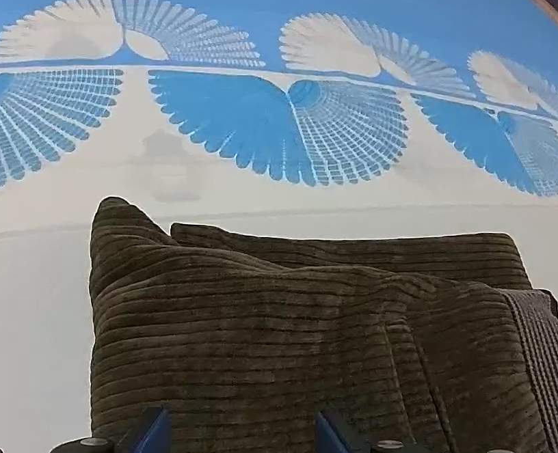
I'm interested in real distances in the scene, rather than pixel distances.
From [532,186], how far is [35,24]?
0.580 m

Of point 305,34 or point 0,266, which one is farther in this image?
point 305,34

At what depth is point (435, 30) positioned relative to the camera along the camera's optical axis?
741 mm

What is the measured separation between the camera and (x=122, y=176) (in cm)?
37.4

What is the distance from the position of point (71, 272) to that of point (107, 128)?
0.147m

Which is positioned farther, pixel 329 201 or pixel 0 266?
pixel 329 201

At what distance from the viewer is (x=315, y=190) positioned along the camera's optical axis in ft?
1.383

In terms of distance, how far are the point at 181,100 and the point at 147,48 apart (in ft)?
0.305

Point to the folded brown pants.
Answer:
(294, 333)

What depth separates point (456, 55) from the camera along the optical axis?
70.4cm

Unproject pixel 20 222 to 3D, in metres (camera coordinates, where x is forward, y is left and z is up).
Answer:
(0.322, 0.178, 0.007)

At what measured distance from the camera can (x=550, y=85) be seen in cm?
78.2

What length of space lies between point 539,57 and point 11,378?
985 mm

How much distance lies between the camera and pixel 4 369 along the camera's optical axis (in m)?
0.254

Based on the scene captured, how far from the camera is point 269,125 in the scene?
46.0 centimetres

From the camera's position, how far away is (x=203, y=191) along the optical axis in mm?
386

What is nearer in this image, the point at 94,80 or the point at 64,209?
the point at 64,209

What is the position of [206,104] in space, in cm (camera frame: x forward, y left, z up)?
(45.7, 6.6, 11.4)
